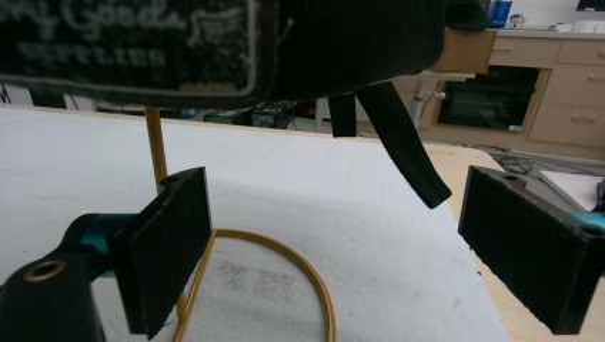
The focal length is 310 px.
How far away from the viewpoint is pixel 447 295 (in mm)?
191

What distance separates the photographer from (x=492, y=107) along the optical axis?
2.350 metres

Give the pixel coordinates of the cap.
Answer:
(216, 43)

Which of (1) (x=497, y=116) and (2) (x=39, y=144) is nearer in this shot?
(2) (x=39, y=144)

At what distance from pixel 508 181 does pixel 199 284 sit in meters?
0.174

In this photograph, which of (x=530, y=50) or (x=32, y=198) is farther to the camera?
(x=530, y=50)

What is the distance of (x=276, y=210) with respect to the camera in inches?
10.83

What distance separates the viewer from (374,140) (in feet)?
1.501

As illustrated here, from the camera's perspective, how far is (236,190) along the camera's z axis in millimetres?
305

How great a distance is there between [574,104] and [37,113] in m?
2.919

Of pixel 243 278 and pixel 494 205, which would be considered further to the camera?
pixel 243 278

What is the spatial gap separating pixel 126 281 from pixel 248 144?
366 millimetres

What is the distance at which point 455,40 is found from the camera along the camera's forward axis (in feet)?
4.291

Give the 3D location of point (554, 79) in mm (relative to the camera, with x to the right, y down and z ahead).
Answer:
(1763, -640, 2151)

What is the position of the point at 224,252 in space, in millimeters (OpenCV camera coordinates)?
(-55, 58, 219)

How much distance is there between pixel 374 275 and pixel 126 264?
17.4 centimetres

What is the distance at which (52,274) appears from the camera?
54 millimetres

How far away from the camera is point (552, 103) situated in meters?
2.210
